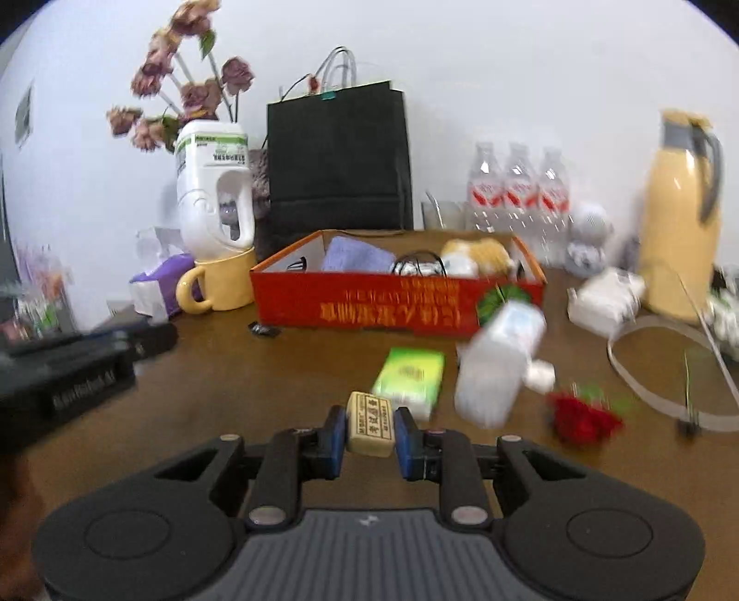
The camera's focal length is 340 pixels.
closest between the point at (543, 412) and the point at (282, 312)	the point at (543, 412)
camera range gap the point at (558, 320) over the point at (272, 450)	30.4 centimetres
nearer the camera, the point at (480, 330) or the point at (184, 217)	the point at (480, 330)
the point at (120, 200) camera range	87.4 centimetres
